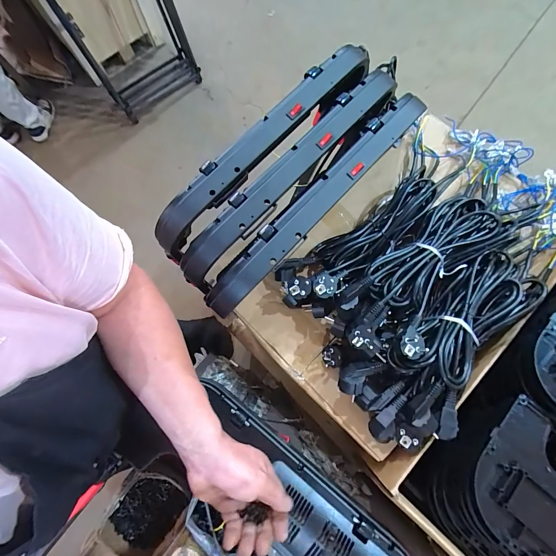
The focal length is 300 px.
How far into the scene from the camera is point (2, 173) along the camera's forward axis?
206 mm

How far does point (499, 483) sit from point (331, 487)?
0.224 meters

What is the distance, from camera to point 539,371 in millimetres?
418

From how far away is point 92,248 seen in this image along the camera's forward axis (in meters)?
0.296

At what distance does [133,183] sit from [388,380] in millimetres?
1861

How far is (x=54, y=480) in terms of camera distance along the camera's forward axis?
1.003ft

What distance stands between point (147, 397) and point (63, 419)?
3.91 inches

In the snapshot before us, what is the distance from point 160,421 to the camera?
0.383 metres

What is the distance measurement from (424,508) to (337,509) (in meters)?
0.136

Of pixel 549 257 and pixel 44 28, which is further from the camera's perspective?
pixel 44 28

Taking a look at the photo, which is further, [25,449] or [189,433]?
[189,433]

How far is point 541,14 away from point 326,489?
2559 mm

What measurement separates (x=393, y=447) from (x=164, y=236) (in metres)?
0.459

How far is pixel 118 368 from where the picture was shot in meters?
0.403

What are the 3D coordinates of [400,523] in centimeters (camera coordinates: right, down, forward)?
(19.9, 39.7, 48.8)

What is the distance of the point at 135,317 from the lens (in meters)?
0.388

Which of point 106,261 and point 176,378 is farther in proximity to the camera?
point 176,378

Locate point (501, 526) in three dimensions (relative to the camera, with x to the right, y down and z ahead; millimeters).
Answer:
(282, 313, 381)

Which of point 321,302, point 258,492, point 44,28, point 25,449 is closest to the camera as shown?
point 25,449

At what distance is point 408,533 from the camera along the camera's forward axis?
0.484 metres

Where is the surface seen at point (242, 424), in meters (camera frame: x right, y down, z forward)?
(-0.056, 0.231, 0.475)

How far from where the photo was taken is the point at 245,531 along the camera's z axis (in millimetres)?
386

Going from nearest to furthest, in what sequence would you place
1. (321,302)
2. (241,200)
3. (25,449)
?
(25,449) < (241,200) < (321,302)
